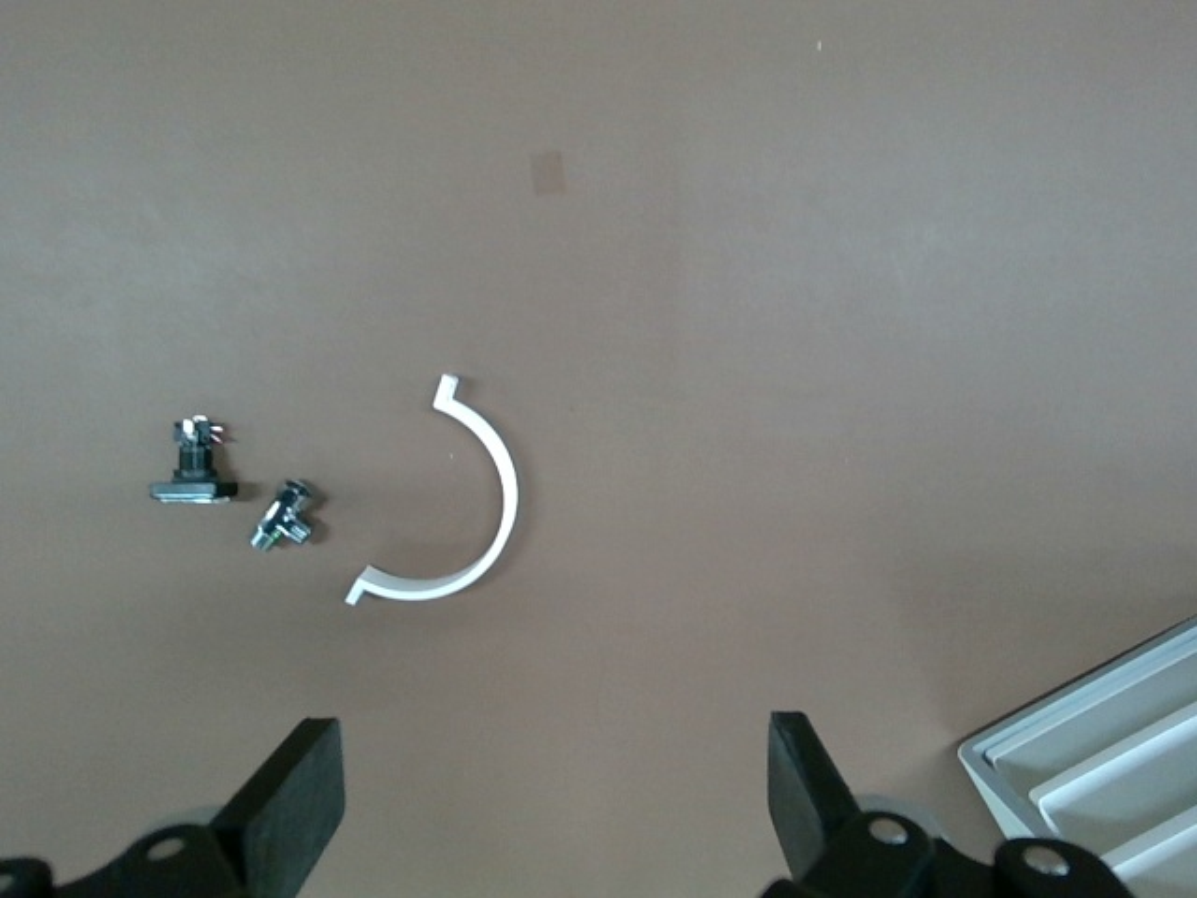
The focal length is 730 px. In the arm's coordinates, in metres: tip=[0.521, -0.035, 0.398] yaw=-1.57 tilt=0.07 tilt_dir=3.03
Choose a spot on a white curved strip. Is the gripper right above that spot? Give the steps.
White curved strip: at (376, 580)
Going straight down, the gripper lands at: (595, 456)
Offset right in the image ≈ -0.172 m
Offset up in the image ≈ -0.095 m
Image right, in the arm's axes = (cos(yaw), sin(yaw)) = (cos(-1.57), sin(-1.57)) = (0.001, -1.000)
Image up, in the arm's axes = (-sin(yaw), cos(yaw)) = (1.000, 0.001)
Move = offset right × image right + offset up × image up = -0.172 × (0.001, -1.000) + (-0.095) × (1.000, 0.001) = (-0.095, 0.172) m
New position = tip + move = (0.521, -0.035) + (-0.095, 0.172) = (0.426, 0.137) m
Distance to move = √((-0.095)² + 0.172²) = 0.196 m
Lined up (within 0.02 m)? 0.196 ≥ 0.02, so no
